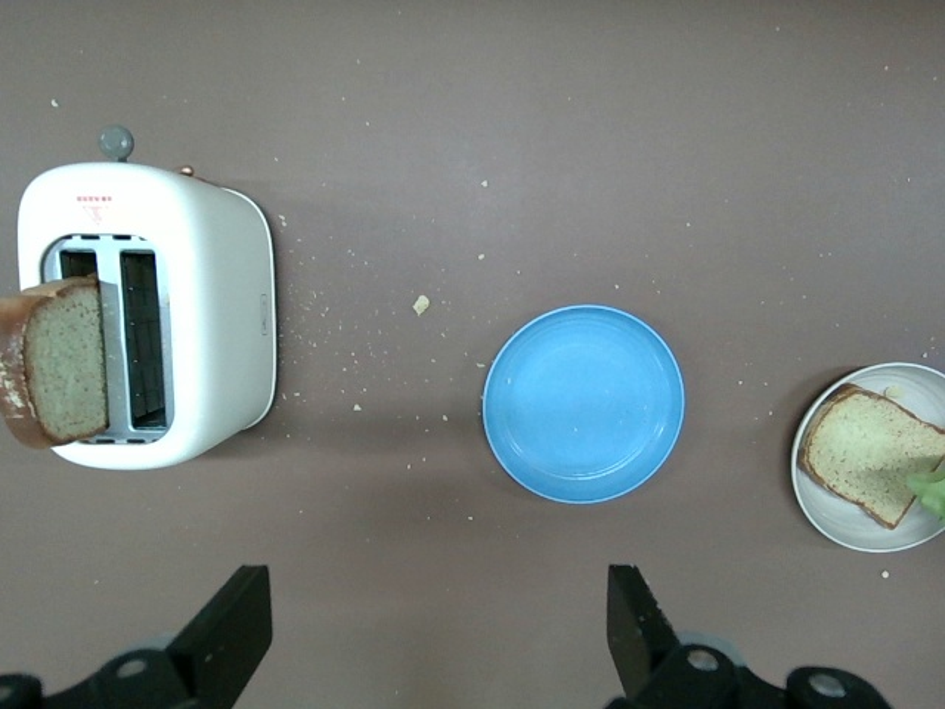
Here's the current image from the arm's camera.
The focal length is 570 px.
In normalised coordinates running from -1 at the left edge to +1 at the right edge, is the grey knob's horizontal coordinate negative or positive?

Negative.

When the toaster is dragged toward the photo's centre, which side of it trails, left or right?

Left.

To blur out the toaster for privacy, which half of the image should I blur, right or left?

Left.

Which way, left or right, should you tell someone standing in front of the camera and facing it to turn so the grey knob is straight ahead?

Right.

